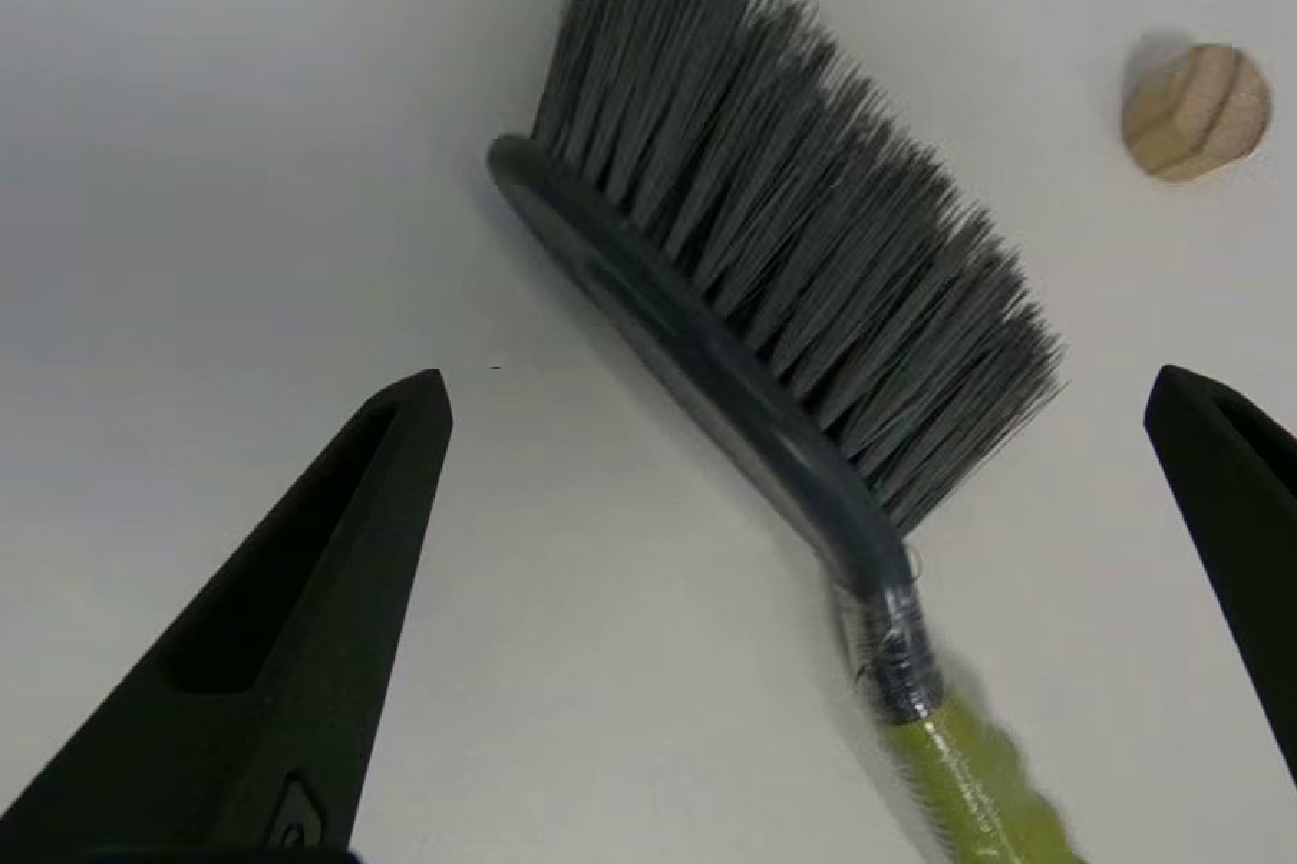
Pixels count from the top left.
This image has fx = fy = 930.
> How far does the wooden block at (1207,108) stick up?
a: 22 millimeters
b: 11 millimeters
a
